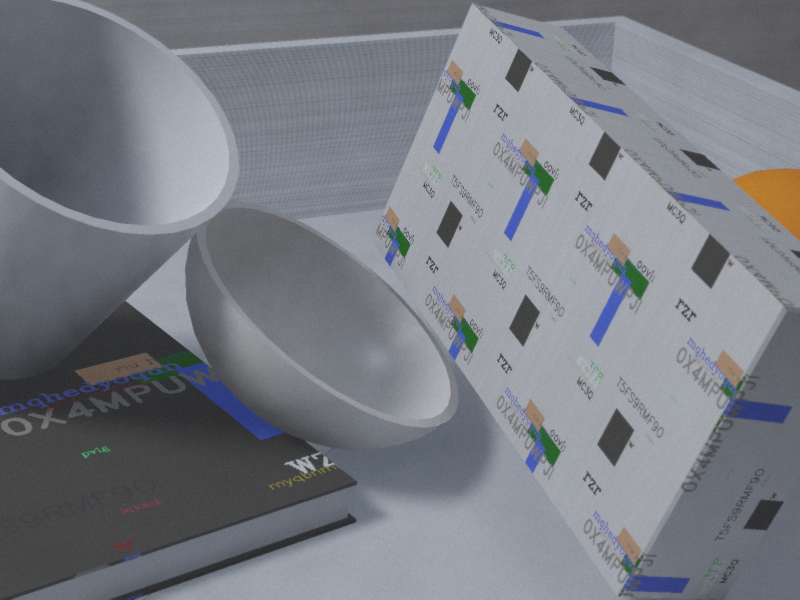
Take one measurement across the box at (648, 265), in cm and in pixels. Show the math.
Actual span ≈ 9.4 cm
Opposite edges: (473, 387), (749, 196)
Span in the image = √((749 − 473)² + (387 − 196)²) = 336 px
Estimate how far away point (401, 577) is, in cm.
37.9
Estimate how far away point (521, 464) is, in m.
0.433
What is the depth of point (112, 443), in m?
0.412
